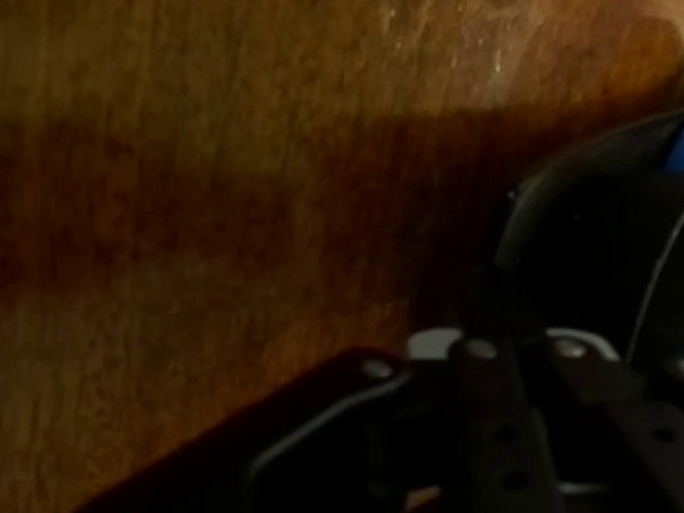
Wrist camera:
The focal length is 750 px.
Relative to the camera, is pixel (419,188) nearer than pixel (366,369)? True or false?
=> false
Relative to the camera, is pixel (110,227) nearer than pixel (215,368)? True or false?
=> true
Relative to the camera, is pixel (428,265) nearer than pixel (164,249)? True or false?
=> false
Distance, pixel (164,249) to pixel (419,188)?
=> 0.075 m or so.
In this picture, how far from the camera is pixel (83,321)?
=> Depth: 0.146 m.
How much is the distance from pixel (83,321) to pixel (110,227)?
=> Estimated: 0.019 m.
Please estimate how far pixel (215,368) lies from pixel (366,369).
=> About 0.064 m, straight-line.
